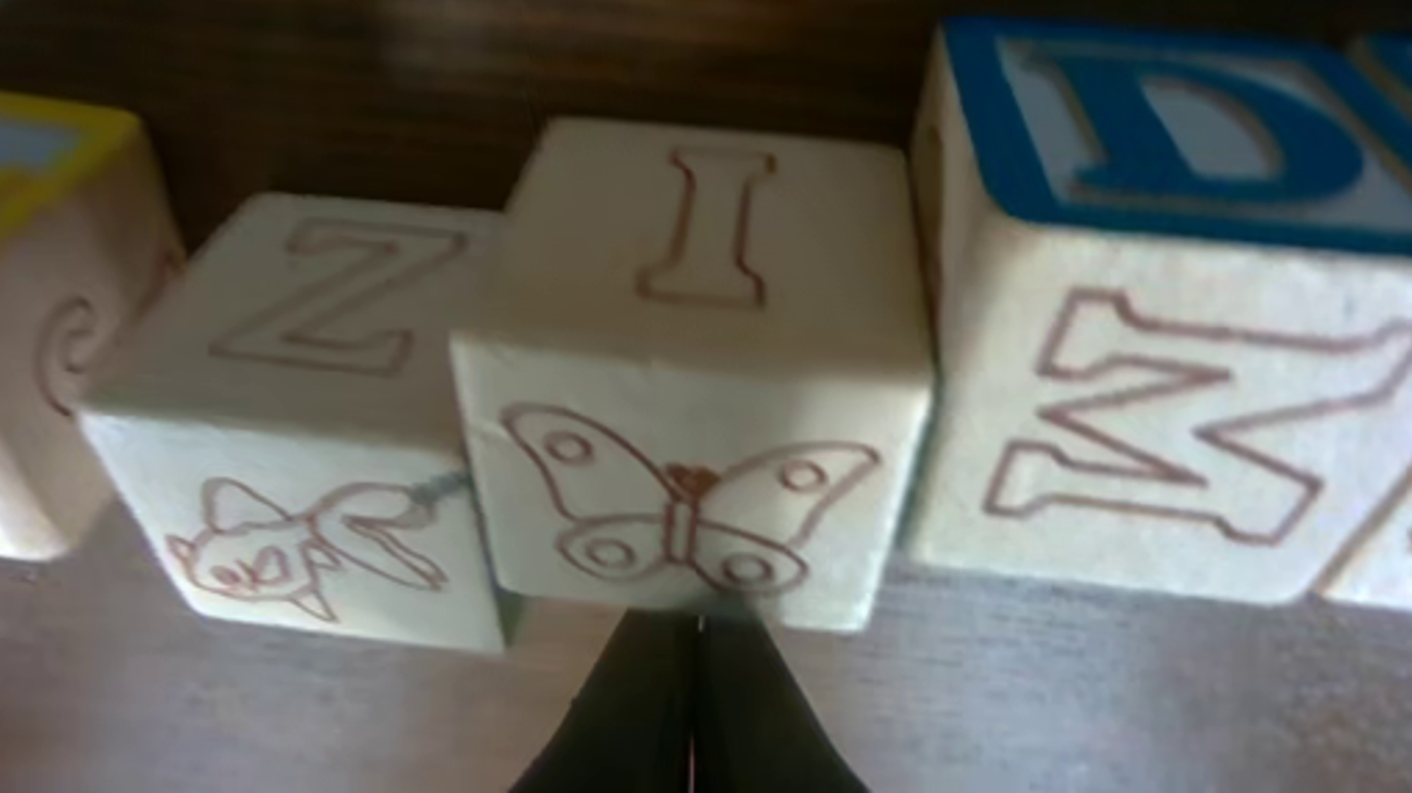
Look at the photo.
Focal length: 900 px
Input: camera to the pale block near [692, 353] distance pls
1: 2.8 cm
2: 5.6 cm
Output: 2
Input: Would the pale block near [692, 353] go between two walls 6 cm apart?
1: No
2: Yes
Output: 2
